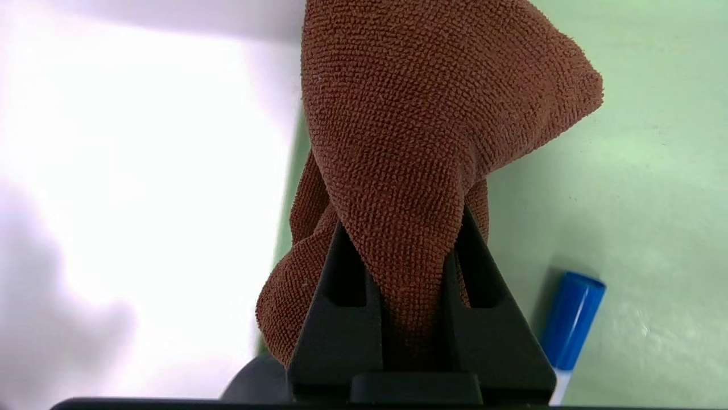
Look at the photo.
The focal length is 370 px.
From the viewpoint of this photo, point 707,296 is 15 cm away.
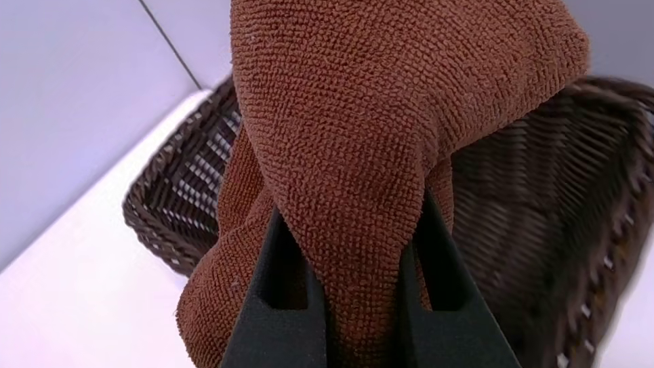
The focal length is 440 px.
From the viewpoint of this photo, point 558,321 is 19 cm away.
